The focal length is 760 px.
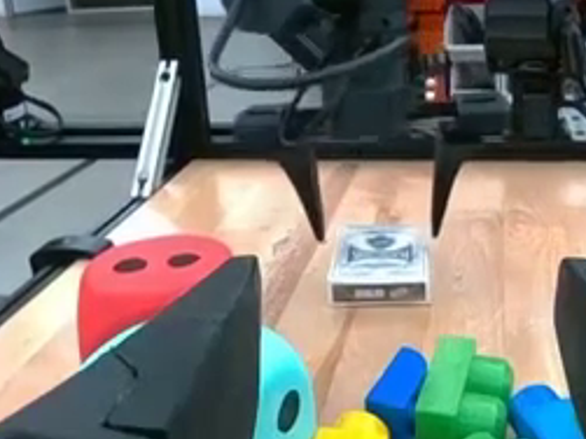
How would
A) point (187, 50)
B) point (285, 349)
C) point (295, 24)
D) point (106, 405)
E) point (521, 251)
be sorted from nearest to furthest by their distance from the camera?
point (106, 405) → point (285, 349) → point (295, 24) → point (521, 251) → point (187, 50)

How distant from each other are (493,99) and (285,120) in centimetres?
13.8

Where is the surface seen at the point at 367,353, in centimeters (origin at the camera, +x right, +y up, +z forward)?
(4.4, -7.6, 44.1)

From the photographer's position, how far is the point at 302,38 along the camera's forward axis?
42.7 centimetres

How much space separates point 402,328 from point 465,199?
0.724ft

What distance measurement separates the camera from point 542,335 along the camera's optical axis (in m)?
0.444

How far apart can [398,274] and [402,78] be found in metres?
0.133

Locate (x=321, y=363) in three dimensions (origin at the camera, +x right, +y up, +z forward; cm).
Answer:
(1.7, -8.0, 43.7)

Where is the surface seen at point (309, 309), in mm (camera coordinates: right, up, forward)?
(11, -57, 496)

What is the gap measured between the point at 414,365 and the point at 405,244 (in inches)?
6.91

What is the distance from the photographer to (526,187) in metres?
0.672

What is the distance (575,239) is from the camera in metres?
0.559

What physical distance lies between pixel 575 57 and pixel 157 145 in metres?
0.404

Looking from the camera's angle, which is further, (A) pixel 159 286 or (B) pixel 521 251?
(B) pixel 521 251

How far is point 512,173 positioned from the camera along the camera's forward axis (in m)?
0.708

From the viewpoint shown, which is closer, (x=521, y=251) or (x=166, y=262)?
(x=166, y=262)

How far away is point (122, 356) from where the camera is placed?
0.077 meters

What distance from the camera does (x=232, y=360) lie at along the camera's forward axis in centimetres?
8.6

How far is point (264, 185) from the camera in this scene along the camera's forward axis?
72.0 centimetres

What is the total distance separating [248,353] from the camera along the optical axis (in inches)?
3.69

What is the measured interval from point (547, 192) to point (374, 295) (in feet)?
0.802

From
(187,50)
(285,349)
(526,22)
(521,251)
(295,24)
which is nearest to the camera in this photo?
(285,349)

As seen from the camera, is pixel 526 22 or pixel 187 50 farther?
pixel 187 50
